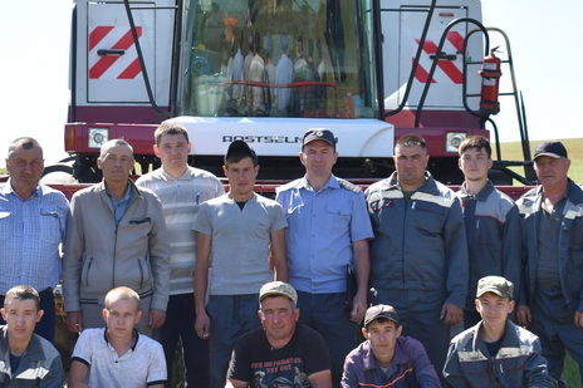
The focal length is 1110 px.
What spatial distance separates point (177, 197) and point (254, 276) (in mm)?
689

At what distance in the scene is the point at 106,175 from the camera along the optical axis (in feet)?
20.2

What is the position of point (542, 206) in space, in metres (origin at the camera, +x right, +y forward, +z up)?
(1.44, 6.40, -0.07)

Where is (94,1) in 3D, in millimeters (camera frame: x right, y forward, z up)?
(-1725, 9814, 1684)

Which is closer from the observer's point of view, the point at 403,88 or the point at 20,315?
the point at 20,315

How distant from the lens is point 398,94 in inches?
394

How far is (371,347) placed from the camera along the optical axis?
5.96 metres

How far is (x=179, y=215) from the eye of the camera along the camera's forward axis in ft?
21.5

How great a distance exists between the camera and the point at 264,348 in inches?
237

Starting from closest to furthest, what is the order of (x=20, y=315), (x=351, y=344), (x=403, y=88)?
(x=20, y=315) → (x=351, y=344) → (x=403, y=88)

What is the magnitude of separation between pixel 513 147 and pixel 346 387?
7151 centimetres

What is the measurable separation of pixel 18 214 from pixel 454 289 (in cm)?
247

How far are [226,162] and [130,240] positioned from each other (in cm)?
70

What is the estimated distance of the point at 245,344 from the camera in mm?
6013

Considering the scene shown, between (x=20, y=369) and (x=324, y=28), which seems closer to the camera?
(x=20, y=369)

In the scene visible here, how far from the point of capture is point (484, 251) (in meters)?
6.59

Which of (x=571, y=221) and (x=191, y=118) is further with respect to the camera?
(x=191, y=118)

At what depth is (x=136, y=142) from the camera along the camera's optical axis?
8294mm

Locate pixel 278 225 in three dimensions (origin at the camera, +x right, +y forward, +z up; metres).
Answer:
(-0.07, 6.27, -0.18)

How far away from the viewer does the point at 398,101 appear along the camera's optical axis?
989 cm

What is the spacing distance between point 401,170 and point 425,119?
3.92 metres

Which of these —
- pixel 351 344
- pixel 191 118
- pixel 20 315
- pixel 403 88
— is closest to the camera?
pixel 20 315

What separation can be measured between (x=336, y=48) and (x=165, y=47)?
2.03 meters
